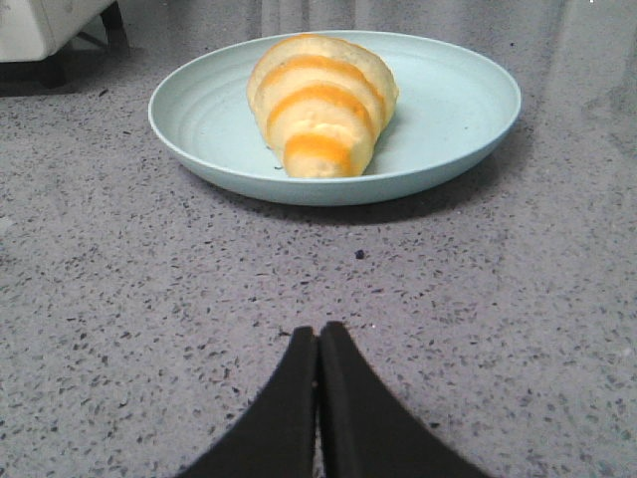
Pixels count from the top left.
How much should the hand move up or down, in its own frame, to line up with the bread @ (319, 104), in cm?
4.5 cm up
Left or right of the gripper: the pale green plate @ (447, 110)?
right
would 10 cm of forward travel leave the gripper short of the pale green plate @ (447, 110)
yes
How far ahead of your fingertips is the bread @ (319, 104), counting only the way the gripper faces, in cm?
~13.8 cm
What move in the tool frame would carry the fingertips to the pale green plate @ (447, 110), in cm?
7.8 cm to the right / 3.4 cm up / 20.4 cm forward
